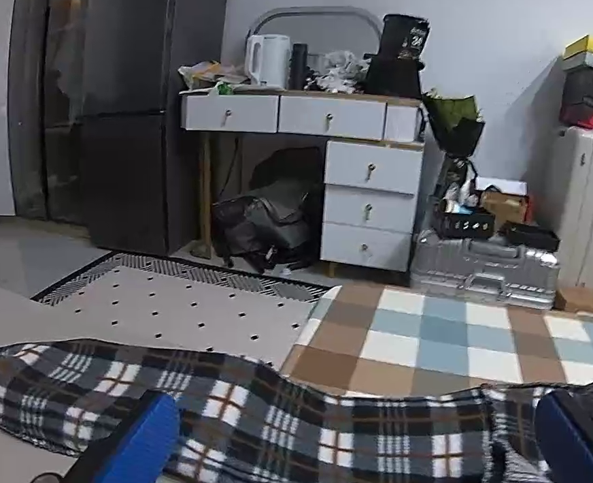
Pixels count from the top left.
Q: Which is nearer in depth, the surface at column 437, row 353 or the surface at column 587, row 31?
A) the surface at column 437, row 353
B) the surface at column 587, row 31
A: A
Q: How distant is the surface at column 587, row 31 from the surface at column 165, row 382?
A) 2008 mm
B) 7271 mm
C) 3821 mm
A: A
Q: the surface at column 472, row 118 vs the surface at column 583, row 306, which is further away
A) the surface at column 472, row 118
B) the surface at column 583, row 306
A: A
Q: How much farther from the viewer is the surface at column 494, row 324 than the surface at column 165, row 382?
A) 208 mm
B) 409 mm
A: A
